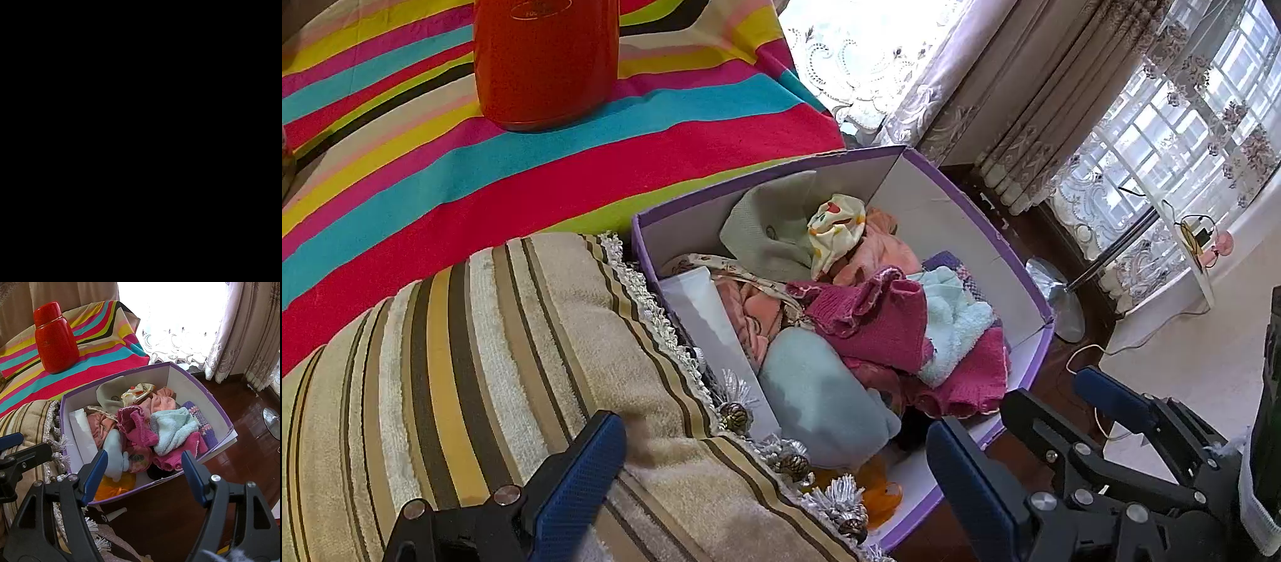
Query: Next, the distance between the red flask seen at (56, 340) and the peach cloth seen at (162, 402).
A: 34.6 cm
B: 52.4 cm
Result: A
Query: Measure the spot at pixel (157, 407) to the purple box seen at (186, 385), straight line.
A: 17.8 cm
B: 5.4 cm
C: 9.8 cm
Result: C
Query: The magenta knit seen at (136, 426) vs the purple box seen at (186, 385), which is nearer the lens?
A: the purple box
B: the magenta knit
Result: B
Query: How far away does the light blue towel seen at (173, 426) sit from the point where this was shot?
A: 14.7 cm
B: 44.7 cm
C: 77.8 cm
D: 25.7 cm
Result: D
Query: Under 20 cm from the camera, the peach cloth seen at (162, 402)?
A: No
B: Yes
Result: A
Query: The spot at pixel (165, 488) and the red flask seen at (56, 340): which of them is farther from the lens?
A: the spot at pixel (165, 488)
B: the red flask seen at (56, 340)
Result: A
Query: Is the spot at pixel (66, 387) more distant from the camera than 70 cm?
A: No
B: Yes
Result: A
